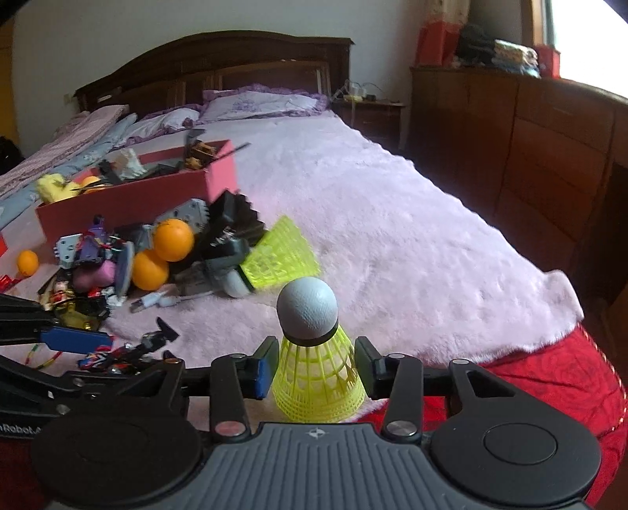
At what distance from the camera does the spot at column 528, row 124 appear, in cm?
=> approximately 82.9 centimeters
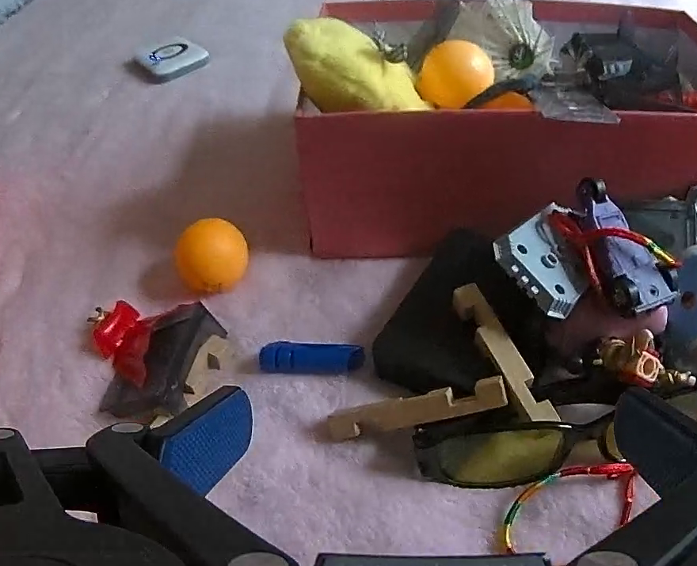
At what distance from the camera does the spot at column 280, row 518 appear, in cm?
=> approximately 23.1 centimeters
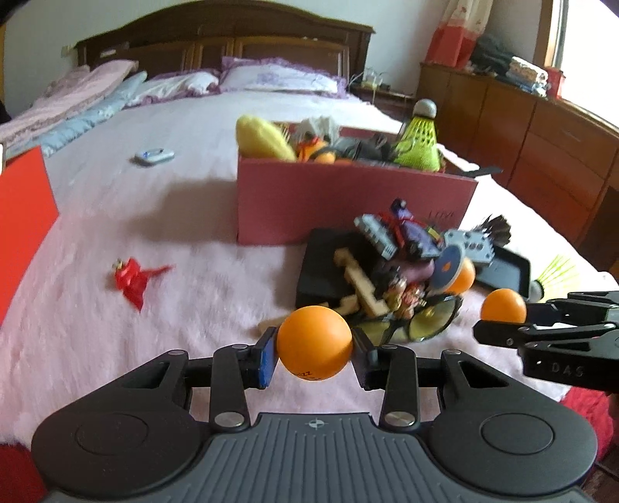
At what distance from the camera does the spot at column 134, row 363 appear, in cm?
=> approximately 17.1 centimeters
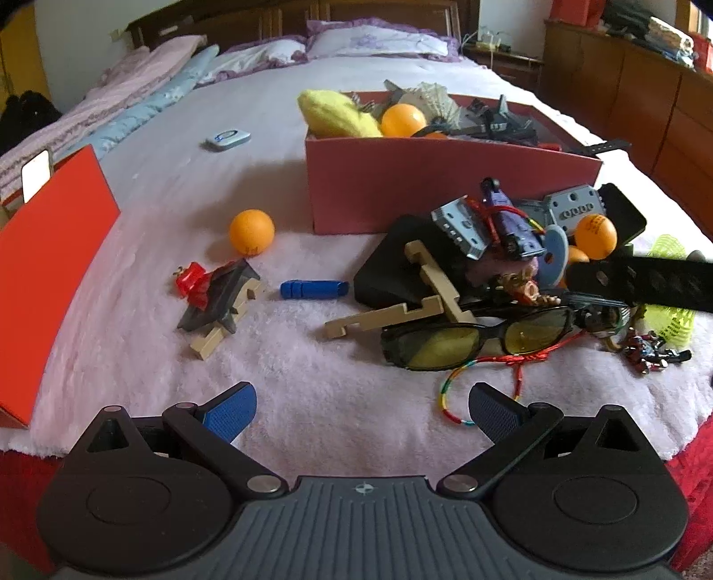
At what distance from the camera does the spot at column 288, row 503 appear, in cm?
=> approximately 5.4 centimeters
